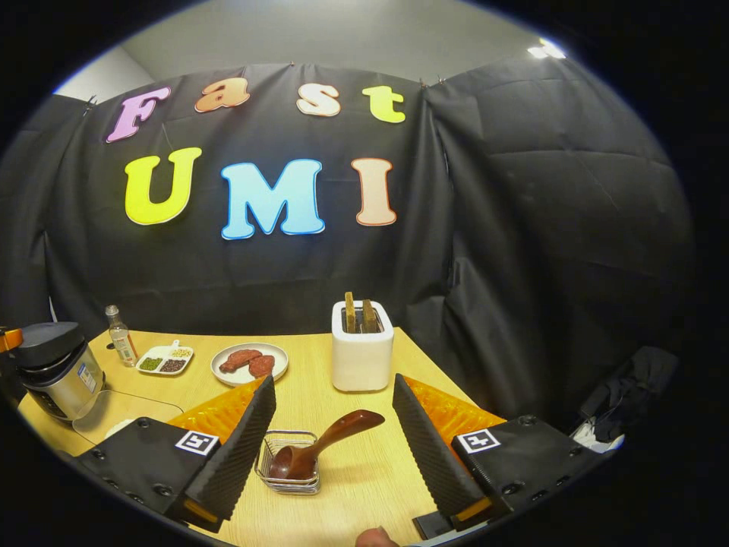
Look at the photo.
Find the table and give the pixel. Don't guess: give missing if it isn't shown.

[309, 396]

Depth estimate for pixel [392, 126], please. Answer in mm.

954

